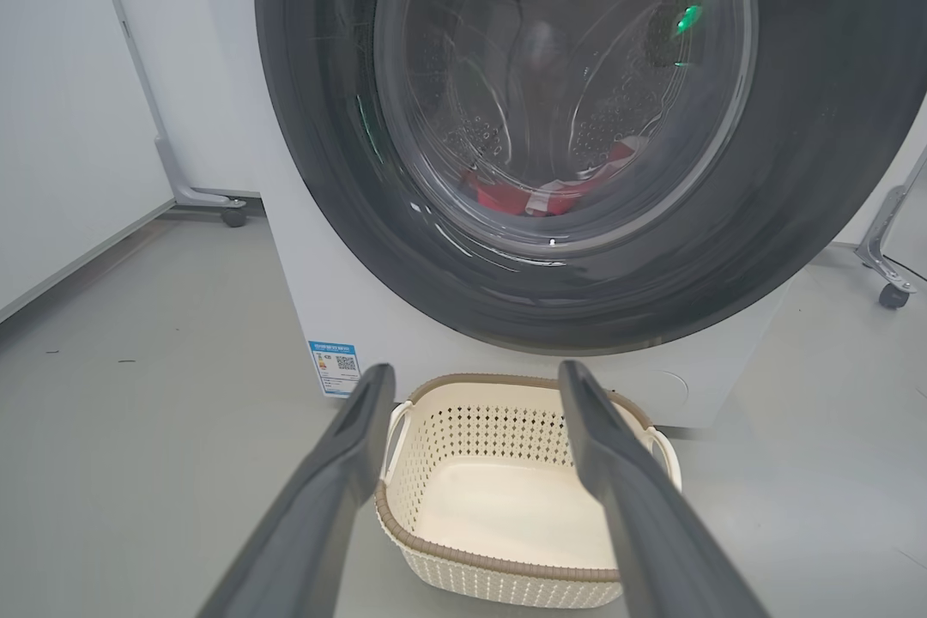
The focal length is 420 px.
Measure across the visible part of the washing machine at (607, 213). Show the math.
True size ≈ 47.9 cm
Edges: (268, 213), (853, 213)
Apparent size = 853 - 268 = 585 px
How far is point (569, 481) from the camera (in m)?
0.494
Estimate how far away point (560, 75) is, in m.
0.370
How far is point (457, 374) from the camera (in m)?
0.472
